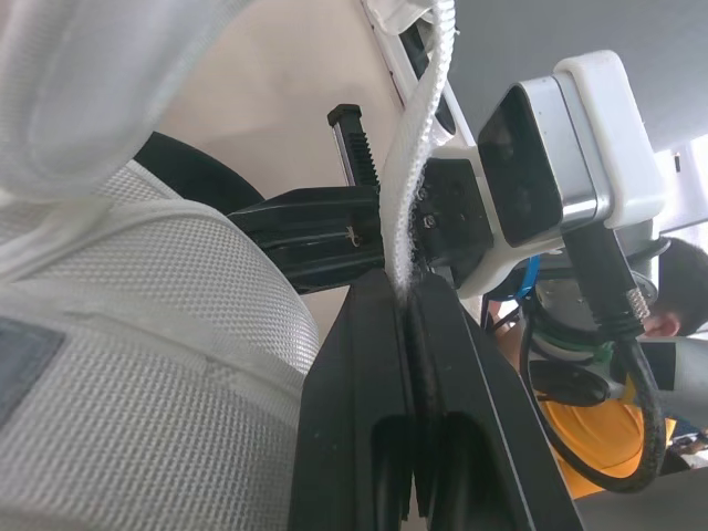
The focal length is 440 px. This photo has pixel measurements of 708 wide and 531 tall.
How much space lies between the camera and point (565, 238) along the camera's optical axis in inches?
4.47

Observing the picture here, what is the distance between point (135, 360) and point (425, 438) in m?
0.044

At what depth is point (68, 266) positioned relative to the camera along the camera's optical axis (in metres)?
0.075

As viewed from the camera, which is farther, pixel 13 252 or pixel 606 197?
pixel 606 197

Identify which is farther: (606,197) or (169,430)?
(606,197)

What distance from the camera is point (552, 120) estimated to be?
0.104 meters

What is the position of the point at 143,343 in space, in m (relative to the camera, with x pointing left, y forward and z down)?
(0.033, 0.068, 0.013)

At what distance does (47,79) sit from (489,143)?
108 mm

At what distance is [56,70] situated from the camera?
0.227 feet

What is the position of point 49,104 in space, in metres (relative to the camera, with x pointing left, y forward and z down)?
(0.051, 0.071, -0.026)

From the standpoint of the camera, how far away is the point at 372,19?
0.420 m

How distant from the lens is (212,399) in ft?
0.228

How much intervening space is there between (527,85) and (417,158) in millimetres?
42

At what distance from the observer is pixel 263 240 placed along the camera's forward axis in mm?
120

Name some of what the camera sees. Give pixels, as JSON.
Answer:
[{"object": "white strap", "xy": [417, 145]}]

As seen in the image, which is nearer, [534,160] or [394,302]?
[394,302]

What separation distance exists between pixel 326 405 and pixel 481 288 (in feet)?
0.342

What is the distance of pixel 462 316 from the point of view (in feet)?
0.230
